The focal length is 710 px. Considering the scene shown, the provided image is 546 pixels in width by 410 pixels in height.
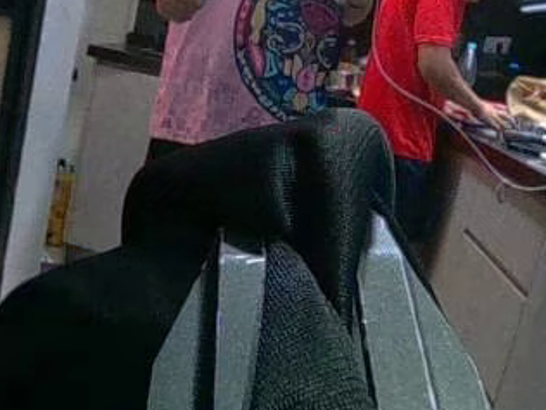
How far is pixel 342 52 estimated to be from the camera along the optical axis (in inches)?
50.89

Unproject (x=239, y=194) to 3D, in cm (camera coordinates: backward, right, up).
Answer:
(-10.8, -0.5, 0.2)

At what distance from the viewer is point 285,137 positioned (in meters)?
0.110

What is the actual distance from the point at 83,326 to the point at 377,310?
0.043m

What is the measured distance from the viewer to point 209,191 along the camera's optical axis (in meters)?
0.115

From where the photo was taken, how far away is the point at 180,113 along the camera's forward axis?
4.030 ft

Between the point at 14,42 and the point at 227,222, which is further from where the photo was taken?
the point at 14,42

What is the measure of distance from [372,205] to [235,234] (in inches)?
0.81

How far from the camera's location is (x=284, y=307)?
8.2 centimetres

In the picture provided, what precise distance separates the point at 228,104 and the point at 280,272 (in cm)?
115.4

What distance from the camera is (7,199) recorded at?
1.019 m

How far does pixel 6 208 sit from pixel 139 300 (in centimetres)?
99.2

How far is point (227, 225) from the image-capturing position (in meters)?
0.107

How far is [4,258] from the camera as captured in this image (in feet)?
3.459

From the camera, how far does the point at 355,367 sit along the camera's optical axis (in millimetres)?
75

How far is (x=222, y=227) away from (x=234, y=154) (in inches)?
0.50

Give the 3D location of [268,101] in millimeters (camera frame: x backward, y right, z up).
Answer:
(-1243, -8, 184)

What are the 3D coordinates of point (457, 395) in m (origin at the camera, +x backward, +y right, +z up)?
(-0.075, 0.018, -0.019)

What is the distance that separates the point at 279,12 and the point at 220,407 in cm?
118.9
